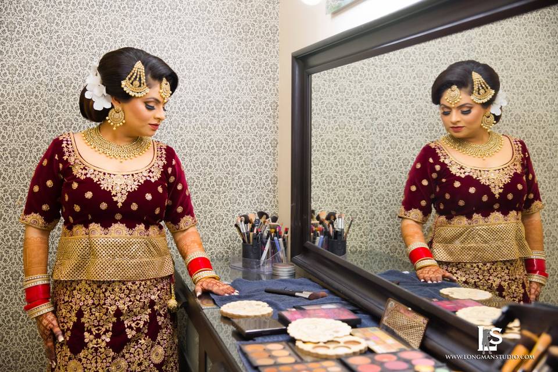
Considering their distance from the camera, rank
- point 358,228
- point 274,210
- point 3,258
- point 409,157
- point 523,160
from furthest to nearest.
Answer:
point 274,210 > point 3,258 > point 358,228 > point 409,157 > point 523,160

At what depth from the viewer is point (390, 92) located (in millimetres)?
1361

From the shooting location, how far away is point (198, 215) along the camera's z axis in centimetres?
209

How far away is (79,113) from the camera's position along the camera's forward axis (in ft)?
6.24

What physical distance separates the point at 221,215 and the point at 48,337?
2.85ft

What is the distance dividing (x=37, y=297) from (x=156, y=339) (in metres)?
0.36

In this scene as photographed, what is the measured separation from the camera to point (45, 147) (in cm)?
188

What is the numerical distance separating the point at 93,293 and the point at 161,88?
24.8 inches

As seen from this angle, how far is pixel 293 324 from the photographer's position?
45.2 inches

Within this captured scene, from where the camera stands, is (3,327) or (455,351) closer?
(455,351)

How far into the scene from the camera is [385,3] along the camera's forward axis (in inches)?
54.6

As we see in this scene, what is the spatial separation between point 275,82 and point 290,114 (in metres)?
0.23

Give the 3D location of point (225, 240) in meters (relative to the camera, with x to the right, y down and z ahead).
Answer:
(-0.23, 0.24, 2.14)

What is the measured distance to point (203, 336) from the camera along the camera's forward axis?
1.35m

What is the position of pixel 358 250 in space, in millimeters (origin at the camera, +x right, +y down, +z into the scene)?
(242, 198, 1504)

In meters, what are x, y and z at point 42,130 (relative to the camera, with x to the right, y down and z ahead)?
(-0.89, -0.21, 1.87)

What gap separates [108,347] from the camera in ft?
4.68

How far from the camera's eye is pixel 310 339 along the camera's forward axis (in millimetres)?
1045

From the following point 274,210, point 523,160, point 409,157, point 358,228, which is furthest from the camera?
point 274,210

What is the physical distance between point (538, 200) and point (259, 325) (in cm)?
66

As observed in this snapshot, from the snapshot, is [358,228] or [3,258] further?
[3,258]

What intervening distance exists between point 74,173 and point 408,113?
3.08 feet

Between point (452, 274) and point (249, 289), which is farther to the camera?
point (249, 289)
